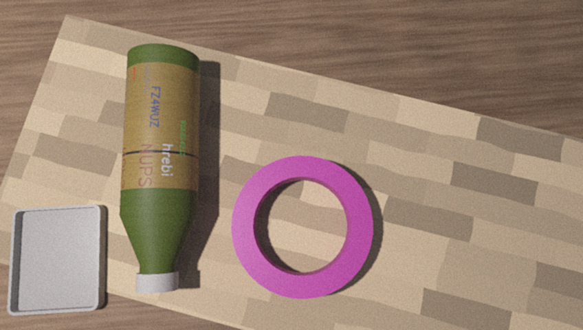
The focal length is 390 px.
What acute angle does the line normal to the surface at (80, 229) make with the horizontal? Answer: About 90 degrees
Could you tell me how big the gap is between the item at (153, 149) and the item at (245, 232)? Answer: About 1 inch
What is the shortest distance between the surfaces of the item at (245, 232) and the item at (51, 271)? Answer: About 4 inches
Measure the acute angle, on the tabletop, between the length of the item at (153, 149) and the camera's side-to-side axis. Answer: About 89 degrees
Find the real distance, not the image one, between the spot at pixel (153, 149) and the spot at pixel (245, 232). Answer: About 4 inches
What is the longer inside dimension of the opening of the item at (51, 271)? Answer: About 3 inches
